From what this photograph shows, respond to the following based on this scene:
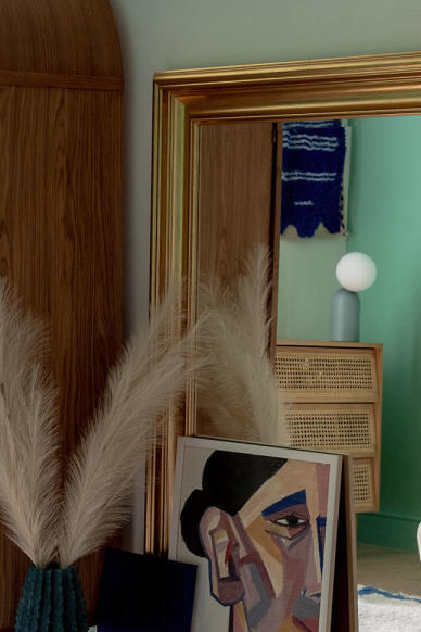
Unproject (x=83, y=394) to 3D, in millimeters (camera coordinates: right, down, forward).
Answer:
(-308, 190, 3618)

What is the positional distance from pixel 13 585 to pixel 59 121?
109 cm

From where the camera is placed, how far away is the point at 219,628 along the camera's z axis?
339cm

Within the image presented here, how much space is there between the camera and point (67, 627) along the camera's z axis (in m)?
3.23

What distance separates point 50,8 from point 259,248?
0.77 m

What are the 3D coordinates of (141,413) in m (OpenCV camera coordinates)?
(-0.15, 0.22, 3.35)

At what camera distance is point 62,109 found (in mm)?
3535

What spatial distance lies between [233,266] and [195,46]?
0.54m

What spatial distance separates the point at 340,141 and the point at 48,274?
77 cm

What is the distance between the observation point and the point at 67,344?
3.58 m

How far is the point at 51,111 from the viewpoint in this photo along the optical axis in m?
3.51

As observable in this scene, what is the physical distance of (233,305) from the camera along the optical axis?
3456mm

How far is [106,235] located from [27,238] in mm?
269

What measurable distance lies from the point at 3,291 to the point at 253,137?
0.67 meters

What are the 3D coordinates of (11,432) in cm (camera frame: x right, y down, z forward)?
(-43, 25, 326)

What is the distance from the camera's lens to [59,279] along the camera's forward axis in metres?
3.55

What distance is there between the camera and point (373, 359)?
3.16 m

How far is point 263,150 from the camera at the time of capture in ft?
11.2
